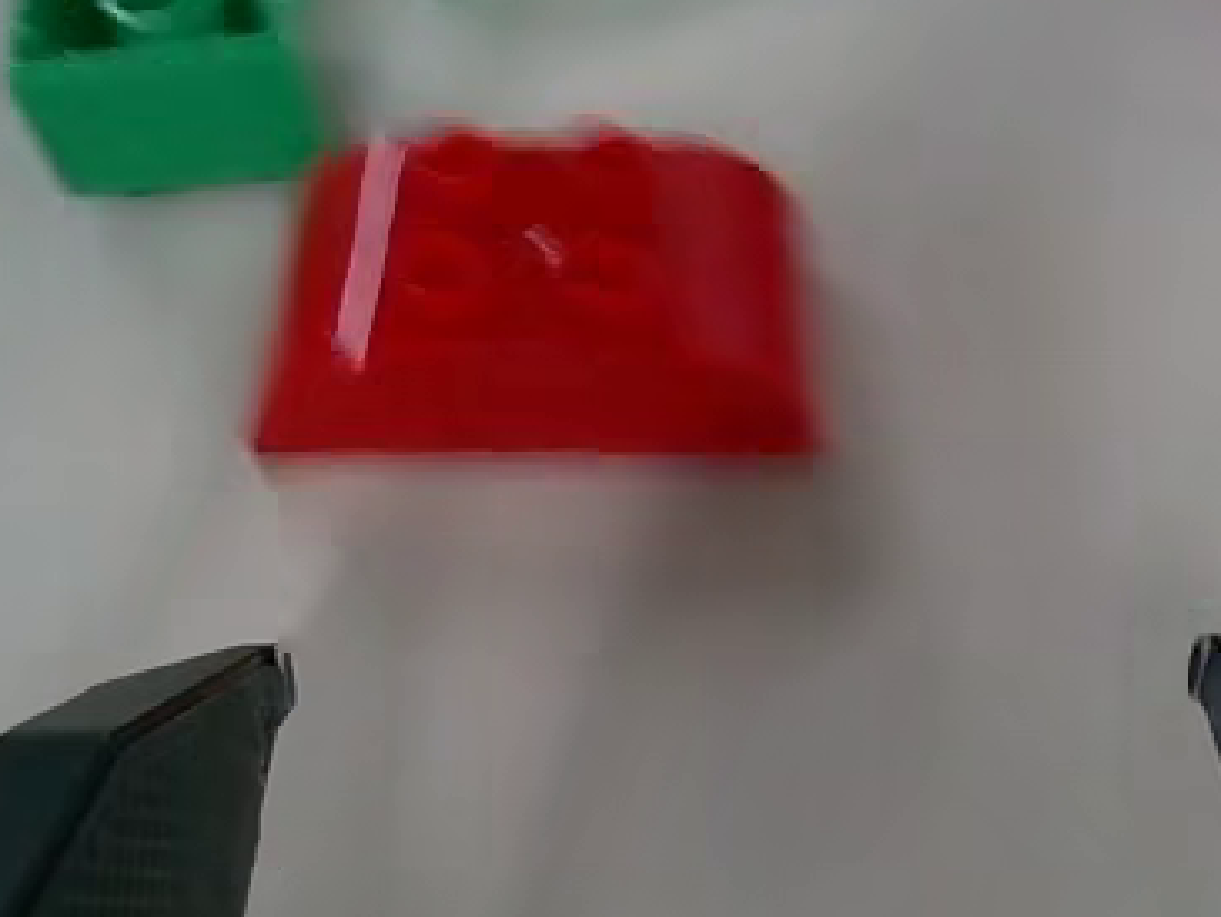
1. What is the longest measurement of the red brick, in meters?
about 0.056 meters
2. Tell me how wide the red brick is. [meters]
about 0.034 meters
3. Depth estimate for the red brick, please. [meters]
about 0.136 meters
